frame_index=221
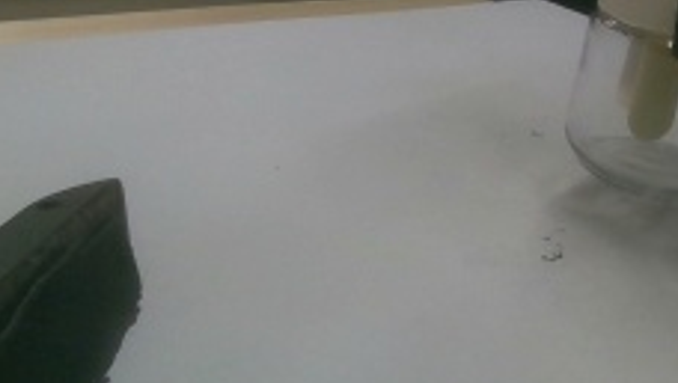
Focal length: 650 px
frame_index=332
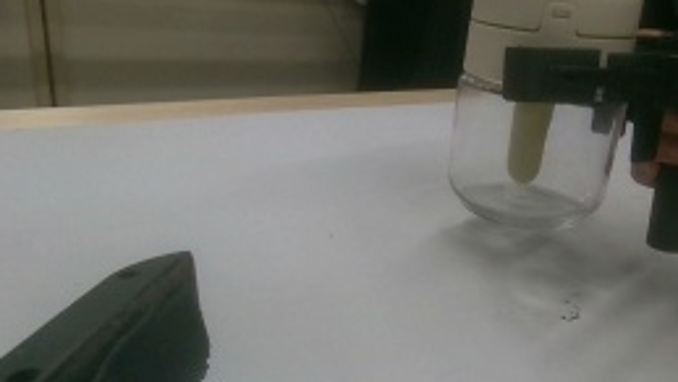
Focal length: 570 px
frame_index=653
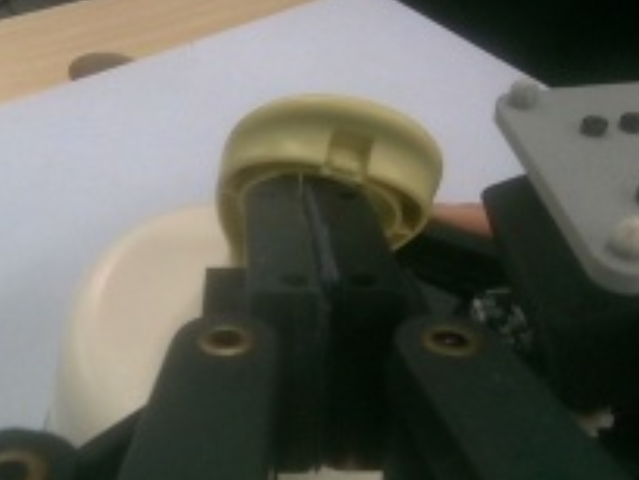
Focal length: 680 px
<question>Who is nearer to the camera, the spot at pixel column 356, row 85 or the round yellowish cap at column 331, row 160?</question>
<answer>The round yellowish cap at column 331, row 160.</answer>
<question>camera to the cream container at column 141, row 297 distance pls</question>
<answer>11.5 centimetres.</answer>
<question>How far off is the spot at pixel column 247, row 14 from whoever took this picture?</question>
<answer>49.4 centimetres.</answer>
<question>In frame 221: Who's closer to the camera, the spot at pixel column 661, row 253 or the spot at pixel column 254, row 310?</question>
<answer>The spot at pixel column 254, row 310.</answer>
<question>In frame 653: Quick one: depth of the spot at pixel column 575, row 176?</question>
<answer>12.0 centimetres.</answer>
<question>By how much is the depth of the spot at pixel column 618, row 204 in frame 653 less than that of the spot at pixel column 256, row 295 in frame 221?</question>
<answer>11.4 centimetres.</answer>
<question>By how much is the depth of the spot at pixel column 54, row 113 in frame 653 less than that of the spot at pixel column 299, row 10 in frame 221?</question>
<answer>27.0 centimetres.</answer>
